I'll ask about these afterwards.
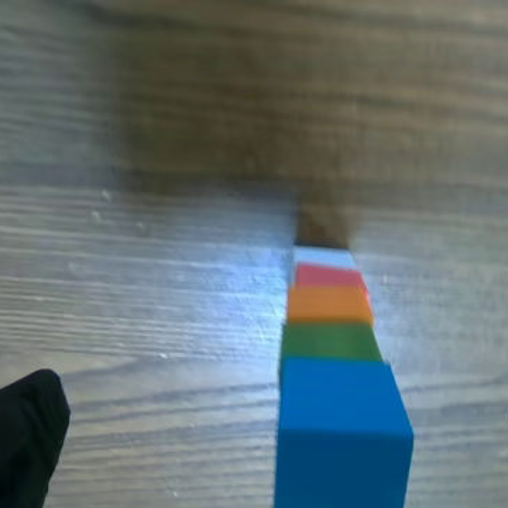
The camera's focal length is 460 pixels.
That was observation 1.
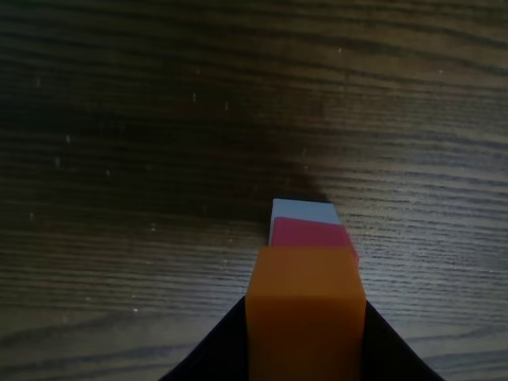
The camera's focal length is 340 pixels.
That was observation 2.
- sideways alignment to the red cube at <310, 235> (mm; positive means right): +2
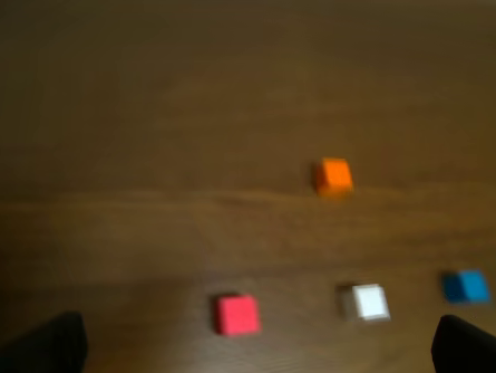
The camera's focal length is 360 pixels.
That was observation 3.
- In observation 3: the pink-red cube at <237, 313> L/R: left
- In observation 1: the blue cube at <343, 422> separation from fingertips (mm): 12
